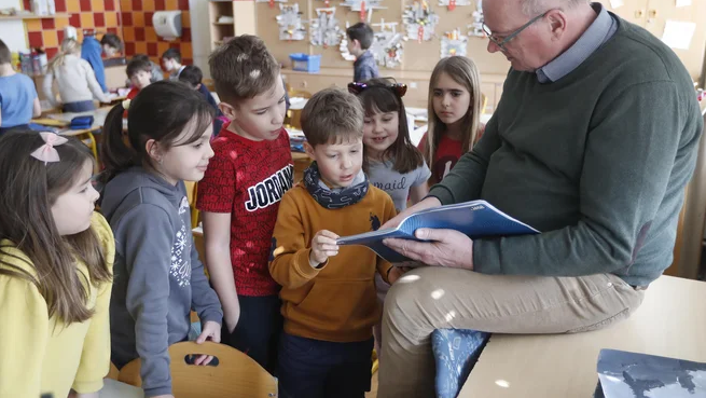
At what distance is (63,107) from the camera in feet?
17.8

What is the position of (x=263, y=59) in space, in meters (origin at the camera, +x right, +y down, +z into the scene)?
(-0.27, -0.41, 1.70)

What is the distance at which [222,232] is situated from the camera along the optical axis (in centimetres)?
166

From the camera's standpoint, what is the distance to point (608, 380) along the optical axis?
3.42ft

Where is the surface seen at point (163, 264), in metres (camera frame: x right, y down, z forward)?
(-0.45, 0.16, 1.37)

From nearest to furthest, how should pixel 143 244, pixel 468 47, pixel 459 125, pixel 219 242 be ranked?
pixel 143 244
pixel 219 242
pixel 459 125
pixel 468 47

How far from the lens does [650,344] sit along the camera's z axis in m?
1.47

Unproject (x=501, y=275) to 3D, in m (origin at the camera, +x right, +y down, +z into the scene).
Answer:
(0.36, 0.19, 1.43)

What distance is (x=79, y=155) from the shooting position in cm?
118

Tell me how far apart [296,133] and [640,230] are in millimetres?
2945

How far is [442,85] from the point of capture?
7.82ft

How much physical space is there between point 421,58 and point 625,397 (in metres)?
5.65

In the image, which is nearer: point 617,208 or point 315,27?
point 617,208

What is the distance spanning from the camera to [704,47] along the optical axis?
16.1ft

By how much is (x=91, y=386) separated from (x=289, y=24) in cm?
613

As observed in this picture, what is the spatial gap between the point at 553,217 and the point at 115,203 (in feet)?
3.54

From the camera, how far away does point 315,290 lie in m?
1.66

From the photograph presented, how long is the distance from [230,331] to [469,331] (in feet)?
2.38

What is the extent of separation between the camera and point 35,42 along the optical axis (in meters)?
6.77

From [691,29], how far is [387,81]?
386 centimetres

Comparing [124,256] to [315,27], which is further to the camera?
[315,27]

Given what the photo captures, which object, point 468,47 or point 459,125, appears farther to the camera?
point 468,47

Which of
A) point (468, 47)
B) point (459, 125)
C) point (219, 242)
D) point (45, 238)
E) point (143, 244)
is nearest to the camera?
point (45, 238)
